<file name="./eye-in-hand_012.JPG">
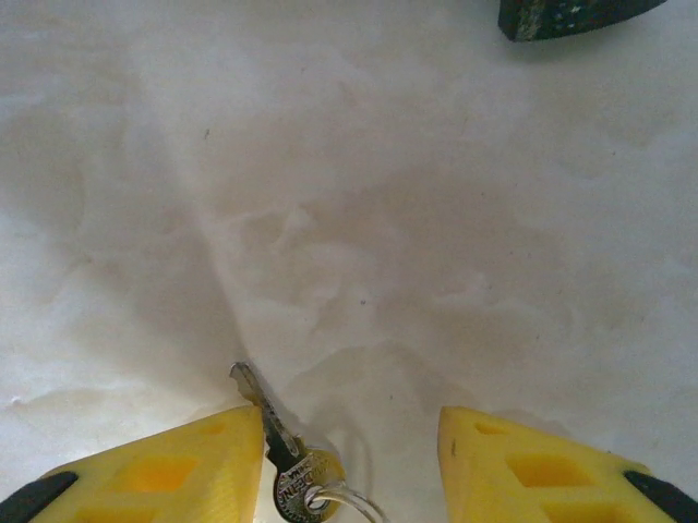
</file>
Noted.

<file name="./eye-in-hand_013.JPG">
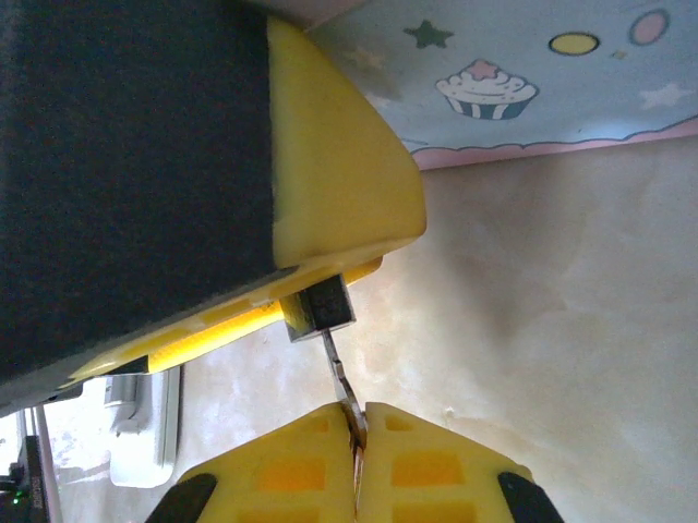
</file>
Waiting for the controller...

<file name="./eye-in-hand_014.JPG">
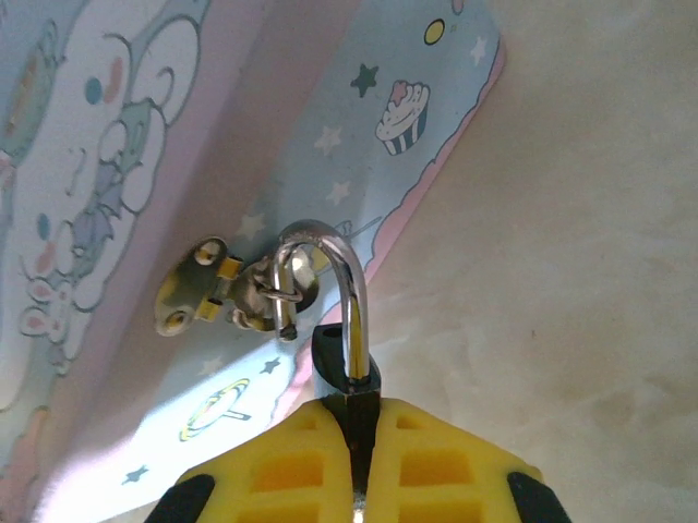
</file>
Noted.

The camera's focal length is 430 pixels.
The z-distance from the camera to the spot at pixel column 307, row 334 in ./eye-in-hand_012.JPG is 9 cm.
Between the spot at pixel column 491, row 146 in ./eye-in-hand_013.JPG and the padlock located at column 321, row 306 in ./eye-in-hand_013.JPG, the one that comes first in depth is the padlock located at column 321, row 306 in ./eye-in-hand_013.JPG.
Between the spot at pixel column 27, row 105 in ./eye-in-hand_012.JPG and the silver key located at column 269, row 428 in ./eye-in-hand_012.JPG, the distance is 9 cm.
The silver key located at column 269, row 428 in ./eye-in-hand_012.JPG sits 10 cm from the camera.
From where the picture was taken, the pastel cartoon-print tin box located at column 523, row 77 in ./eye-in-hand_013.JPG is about 7 cm away.
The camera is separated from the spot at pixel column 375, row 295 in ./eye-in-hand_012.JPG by 9 cm.
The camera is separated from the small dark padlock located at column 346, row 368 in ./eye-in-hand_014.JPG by 9 cm.
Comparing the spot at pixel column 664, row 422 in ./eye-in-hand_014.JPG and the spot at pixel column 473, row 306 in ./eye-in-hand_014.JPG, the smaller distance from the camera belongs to the spot at pixel column 664, row 422 in ./eye-in-hand_014.JPG.
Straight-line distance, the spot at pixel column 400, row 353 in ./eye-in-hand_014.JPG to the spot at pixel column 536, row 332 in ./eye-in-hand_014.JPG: 4 cm.
